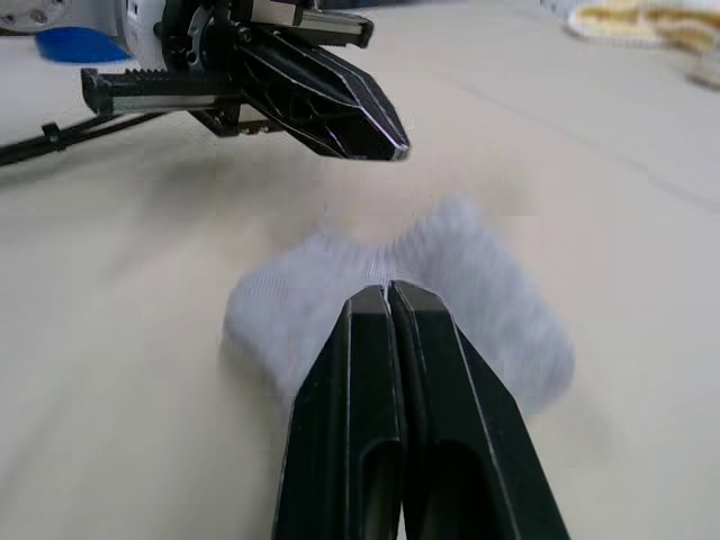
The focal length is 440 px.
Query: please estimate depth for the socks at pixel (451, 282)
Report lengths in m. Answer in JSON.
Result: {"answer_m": 0.146}
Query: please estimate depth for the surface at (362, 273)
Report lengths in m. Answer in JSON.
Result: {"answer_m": 0.167}
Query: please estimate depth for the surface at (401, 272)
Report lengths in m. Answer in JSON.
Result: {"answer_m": 0.172}
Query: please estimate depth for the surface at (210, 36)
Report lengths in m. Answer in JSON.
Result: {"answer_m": 0.163}
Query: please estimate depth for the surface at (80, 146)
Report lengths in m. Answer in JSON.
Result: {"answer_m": 0.287}
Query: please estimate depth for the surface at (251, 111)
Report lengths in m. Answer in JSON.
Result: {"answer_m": 0.179}
